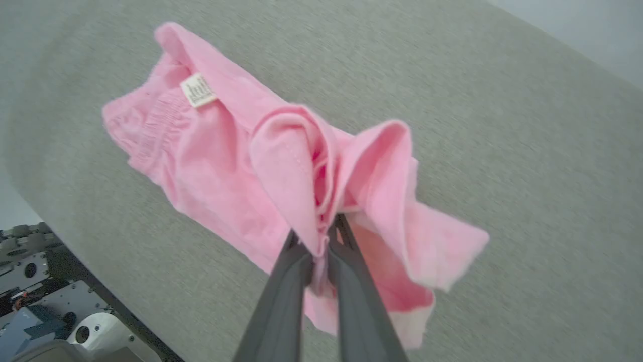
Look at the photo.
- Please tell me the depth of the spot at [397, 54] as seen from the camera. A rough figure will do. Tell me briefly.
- Looks like 24 cm.
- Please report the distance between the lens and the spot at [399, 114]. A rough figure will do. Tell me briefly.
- 23 cm.
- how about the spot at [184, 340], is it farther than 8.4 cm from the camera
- Yep
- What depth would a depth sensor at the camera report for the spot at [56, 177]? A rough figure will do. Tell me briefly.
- It's about 24 cm away.
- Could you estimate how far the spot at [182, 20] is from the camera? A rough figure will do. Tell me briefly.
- Estimated at 26 cm.
